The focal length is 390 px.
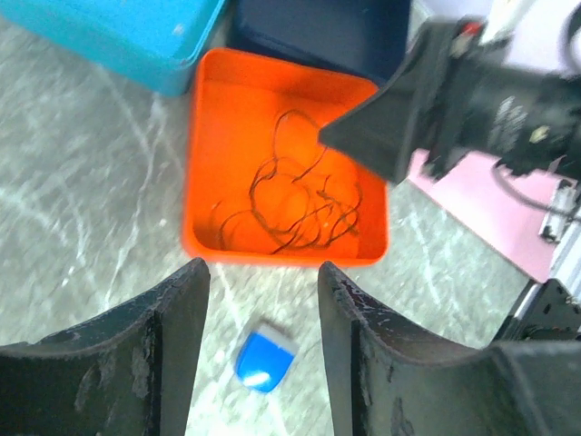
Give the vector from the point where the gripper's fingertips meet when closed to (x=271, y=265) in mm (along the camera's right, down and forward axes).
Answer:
(-8, 28, 233)

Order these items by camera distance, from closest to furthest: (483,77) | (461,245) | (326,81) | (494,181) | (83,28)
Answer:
(483,77)
(83,28)
(326,81)
(461,245)
(494,181)

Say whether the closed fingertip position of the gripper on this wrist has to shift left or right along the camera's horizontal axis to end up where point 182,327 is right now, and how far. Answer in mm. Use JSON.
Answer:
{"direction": "left", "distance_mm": 19}

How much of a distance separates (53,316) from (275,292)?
19.1 cm

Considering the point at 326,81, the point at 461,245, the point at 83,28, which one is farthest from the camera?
the point at 461,245

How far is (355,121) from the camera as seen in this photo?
28.0cm

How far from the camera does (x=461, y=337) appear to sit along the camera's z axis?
0.45 metres

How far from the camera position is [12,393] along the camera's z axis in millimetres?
43

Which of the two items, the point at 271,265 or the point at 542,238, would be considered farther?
the point at 542,238

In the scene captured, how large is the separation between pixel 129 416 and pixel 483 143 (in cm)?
24.4

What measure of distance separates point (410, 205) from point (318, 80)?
177mm

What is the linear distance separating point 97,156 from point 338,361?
31.9cm

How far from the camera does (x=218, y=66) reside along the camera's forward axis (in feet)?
1.21

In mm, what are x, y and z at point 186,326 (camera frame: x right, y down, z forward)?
(-30, 31, 110)

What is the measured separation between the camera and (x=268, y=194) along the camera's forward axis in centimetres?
39.3

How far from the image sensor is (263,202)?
1.278 ft

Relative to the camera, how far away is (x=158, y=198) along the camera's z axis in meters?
0.36

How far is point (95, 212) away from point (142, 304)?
275 mm

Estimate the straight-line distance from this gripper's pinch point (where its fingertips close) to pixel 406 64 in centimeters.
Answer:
16.0

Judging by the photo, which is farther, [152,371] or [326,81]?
[326,81]

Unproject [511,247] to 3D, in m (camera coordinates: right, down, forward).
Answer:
(0.276, 0.037, 0.495)

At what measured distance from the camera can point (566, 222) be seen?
21.22 inches

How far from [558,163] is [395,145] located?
9.3cm

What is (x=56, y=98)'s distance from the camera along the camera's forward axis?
1.119ft

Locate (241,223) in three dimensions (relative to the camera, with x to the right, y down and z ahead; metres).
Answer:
(-0.047, 0.006, 0.377)

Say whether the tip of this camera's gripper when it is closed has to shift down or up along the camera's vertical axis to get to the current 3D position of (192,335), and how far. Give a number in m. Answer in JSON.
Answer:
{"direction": "down", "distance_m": 0.018}
